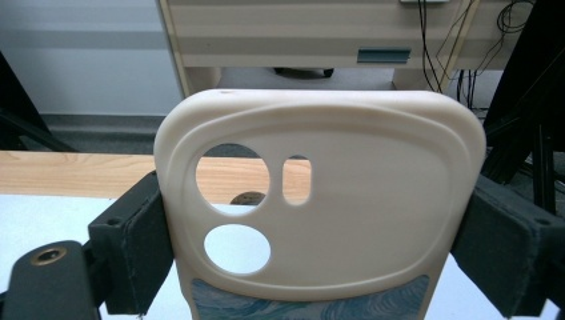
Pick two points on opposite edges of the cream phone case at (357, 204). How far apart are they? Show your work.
Real span: about 8.1 cm
Opposite edges: (164, 204), (467, 204)
Apparent span = 467 - 164 = 303 px
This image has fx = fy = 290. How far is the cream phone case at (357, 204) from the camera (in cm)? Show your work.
Distance from the camera = focal length * real span / apparent span = 290 * 8.1 / 303 = 7.8 cm
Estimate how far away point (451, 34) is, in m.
1.146
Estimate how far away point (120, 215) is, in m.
0.066
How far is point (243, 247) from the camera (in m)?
0.260
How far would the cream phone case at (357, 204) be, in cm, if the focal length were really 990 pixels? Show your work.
Distance from the camera = focal length * real span / apparent span = 990 * 8.1 / 303 = 26.5 cm
